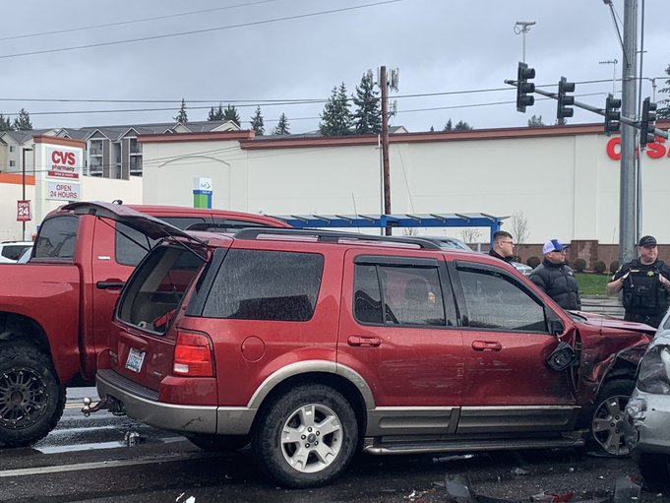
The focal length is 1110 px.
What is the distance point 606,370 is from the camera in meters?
8.53

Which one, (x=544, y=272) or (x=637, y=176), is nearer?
(x=544, y=272)

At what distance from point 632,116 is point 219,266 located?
62.8 feet

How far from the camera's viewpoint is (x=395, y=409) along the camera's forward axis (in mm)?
7662

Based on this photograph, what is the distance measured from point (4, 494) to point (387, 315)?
284cm

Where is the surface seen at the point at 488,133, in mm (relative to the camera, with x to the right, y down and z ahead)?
(7354, -5653, 52942)

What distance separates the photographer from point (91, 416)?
10952 mm

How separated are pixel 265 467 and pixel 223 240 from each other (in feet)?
5.05

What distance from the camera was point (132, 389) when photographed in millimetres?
7703

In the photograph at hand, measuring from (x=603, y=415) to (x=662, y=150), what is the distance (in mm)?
42889

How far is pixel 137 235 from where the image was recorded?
31.6 feet

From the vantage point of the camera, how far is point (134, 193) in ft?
246

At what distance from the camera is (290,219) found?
1778 inches

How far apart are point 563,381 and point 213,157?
2113 inches

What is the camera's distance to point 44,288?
9010 millimetres

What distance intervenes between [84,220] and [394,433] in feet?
11.2

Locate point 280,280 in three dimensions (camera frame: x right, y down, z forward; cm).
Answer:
(-36, 19, 751)

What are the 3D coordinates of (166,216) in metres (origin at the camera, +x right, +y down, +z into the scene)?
(-1.50, -0.31, 9.99)

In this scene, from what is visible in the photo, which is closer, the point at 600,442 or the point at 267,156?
the point at 600,442

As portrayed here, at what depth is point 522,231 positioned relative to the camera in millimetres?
51949

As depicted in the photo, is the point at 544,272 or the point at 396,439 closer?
the point at 396,439

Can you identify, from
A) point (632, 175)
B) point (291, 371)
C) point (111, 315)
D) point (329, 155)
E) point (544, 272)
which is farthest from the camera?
point (329, 155)

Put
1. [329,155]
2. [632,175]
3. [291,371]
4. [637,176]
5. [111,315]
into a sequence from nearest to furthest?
1. [291,371]
2. [111,315]
3. [632,175]
4. [637,176]
5. [329,155]
